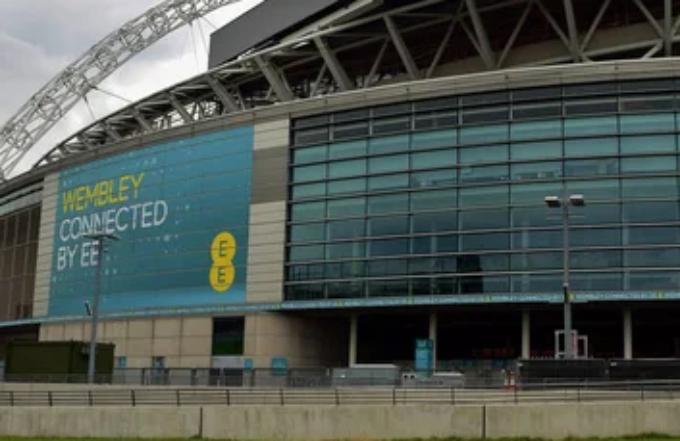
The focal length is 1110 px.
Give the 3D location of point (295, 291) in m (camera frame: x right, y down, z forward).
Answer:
(-2.57, 4.15, 65.53)

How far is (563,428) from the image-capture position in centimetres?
2872

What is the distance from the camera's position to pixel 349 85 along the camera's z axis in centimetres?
7089

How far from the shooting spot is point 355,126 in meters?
65.0

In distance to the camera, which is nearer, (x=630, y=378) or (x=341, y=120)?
(x=630, y=378)

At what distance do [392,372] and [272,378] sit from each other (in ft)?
16.7

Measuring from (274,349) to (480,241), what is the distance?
14456 millimetres

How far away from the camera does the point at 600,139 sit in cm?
5752

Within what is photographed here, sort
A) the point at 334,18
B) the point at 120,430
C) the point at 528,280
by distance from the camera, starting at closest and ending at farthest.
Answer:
the point at 120,430 < the point at 528,280 < the point at 334,18

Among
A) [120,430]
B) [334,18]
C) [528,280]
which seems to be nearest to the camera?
[120,430]

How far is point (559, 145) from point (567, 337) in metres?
20.1

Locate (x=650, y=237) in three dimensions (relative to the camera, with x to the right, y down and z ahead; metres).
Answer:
(15.72, 0.89, 55.79)

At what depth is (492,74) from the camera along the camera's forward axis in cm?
6005

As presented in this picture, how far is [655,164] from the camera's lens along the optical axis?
56.3 metres

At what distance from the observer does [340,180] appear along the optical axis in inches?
2559

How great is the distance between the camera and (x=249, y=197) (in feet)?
225

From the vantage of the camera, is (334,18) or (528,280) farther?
(334,18)

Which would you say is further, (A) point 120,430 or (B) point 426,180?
(B) point 426,180

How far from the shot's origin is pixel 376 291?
205 feet

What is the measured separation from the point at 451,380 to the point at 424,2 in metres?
32.1

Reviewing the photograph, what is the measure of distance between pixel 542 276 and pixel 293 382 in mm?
19027

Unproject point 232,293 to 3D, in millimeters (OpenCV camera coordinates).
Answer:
(-6502, 4413, 68151)

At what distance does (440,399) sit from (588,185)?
26635 mm
